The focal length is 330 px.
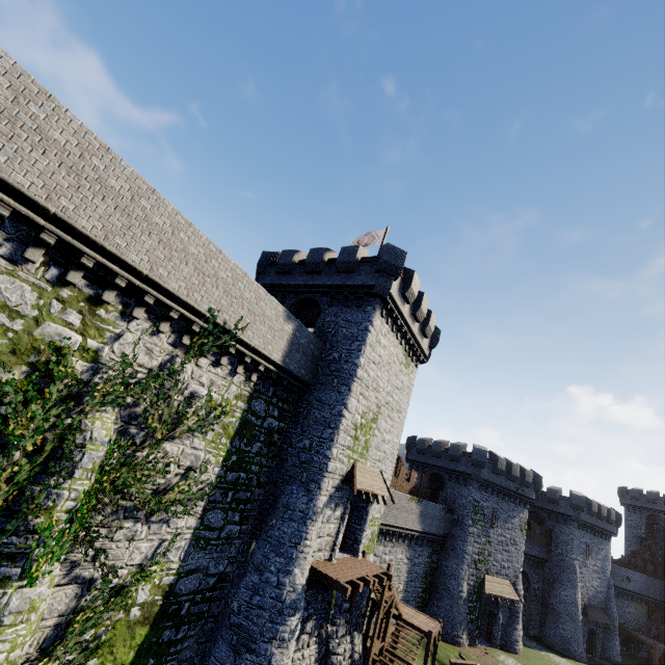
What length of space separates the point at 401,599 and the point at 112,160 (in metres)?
36.0

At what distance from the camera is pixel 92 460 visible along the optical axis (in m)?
9.74

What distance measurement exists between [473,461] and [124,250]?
118 ft

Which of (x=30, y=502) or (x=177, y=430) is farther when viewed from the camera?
(x=177, y=430)

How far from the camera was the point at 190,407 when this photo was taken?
41.1ft

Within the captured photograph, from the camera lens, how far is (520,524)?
36844mm

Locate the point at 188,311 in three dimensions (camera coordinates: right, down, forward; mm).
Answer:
(-5238, -775, 12102)

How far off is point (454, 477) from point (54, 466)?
1440 inches

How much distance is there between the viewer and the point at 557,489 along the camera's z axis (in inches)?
1753

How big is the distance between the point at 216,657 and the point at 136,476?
342 inches

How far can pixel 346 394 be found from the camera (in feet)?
57.5

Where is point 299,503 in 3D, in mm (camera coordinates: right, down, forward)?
(-1540, 8044, 15648)

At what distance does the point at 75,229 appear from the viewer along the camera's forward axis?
29.3 feet

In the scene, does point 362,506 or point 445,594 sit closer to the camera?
point 362,506

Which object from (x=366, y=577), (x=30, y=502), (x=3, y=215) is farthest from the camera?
(x=366, y=577)

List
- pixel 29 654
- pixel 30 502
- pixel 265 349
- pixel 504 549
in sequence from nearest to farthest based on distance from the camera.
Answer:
pixel 30 502, pixel 29 654, pixel 265 349, pixel 504 549

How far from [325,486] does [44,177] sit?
15457 mm

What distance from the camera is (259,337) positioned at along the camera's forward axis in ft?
49.3

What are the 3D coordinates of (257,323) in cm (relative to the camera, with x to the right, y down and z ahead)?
(-337, -39, 1486)

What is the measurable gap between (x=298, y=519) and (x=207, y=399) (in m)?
7.20

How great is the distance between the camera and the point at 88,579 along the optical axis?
34.2 feet

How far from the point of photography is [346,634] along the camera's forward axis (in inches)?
730
